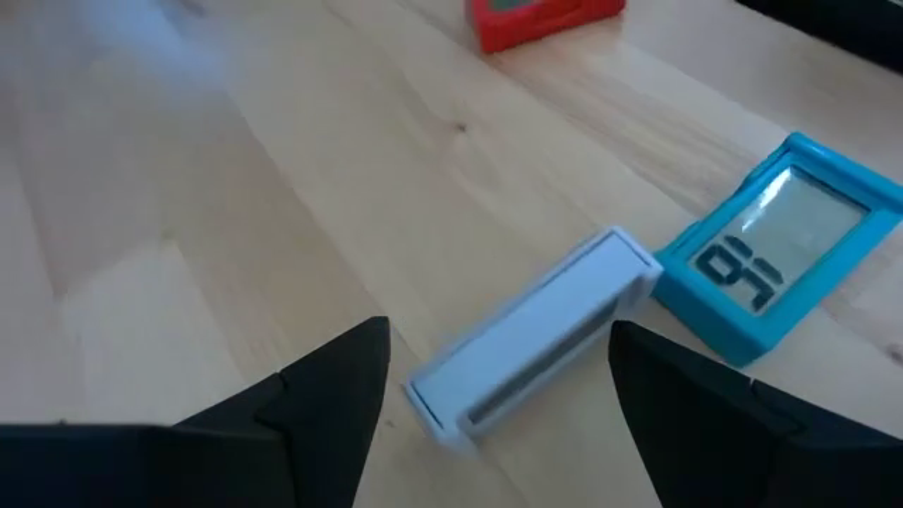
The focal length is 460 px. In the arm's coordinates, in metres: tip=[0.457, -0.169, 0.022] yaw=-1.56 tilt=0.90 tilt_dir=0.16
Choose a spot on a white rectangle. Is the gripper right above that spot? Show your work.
White rectangle: pixel (536, 339)
Going straight down, the gripper lands at: (497, 338)
Gap right in the picture ≈ 0.010 m
Gap up in the picture ≈ -0.004 m
Picture right, in the arm's axes = (cos(yaw), sin(yaw)) = (cos(-1.56), sin(-1.56)) = (0.011, -1.000)
Picture up, in the arm's axes = (-sin(yaw), cos(yaw)) = (1.000, 0.011)
Move = gap right · picture right + gap up · picture up = 0.010 · (0.011, -1.000) + (-0.004) · (1.000, 0.011) = (-0.004, -0.010) m
Target = tip + move = (0.457, -0.169) + (-0.004, -0.010) = (0.453, -0.179) m
Distance to move = √((-0.004)² + (-0.010)²) = 0.011 m
Lined up (within 0.02 m)? 0.011 < 0.02, so yes
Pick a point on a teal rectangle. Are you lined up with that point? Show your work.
Teal rectangle: pixel (776, 240)
Going straight down, the gripper lands at: (497, 338)
Gap right in the picture ≈ 0.075 m
Gap up in the picture ≈ 0.026 m
Picture right, in the arm's axes = (cos(yaw), sin(yaw)) = (cos(-1.56), sin(-1.56)) = (0.011, -1.000)
Picture up, in the arm's axes = (-sin(yaw), cos(yaw)) = (1.000, 0.011)
Move = gap right · picture right + gap up · picture up = 0.075 · (0.011, -1.000) + 0.026 · (1.000, 0.011) = (0.027, -0.075) m
Target = tip + move = (0.457, -0.169) + (0.027, -0.075) = (0.484, -0.244) m
Distance to move = √(0.027² + (-0.075)²) = 0.080 m
Lined up (within 0.02 m)? 0.080 ≥ 0.02, so no
